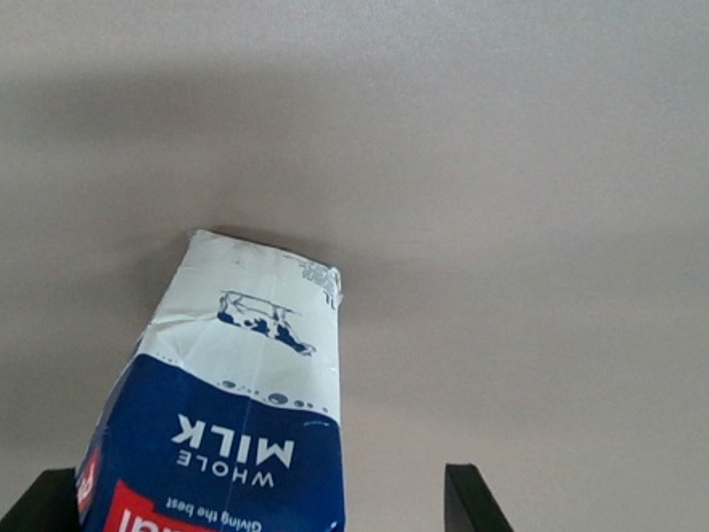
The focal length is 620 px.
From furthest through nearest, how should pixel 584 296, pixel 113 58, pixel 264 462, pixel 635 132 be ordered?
pixel 584 296
pixel 635 132
pixel 113 58
pixel 264 462

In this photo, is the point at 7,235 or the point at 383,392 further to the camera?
the point at 383,392

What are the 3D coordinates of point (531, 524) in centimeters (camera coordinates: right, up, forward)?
(10.4, -15.3, 37.9)

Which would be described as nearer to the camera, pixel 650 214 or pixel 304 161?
pixel 304 161

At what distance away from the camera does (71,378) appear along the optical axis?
1.019 feet

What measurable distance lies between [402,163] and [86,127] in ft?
0.478

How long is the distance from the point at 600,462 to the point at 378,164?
0.716 feet

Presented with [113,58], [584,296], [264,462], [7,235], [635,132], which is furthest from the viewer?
[584,296]

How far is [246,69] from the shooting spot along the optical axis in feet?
0.885

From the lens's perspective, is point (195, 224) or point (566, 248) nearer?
point (195, 224)

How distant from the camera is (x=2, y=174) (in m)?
0.271

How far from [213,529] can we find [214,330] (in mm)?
82

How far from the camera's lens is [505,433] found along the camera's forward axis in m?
0.354

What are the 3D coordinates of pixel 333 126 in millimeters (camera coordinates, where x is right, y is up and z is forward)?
(-10, 64, 283)

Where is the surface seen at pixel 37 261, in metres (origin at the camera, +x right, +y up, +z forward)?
(-0.152, 0.002, 0.287)

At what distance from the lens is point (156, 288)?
0.984 ft

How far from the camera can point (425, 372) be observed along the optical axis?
334 mm

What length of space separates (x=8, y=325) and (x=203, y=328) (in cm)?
14.2

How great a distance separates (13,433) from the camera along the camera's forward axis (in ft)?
1.040

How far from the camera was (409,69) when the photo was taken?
0.279 metres

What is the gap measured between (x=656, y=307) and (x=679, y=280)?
0.018 m

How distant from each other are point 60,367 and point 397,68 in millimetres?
222

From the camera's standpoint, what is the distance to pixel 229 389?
19.7 centimetres
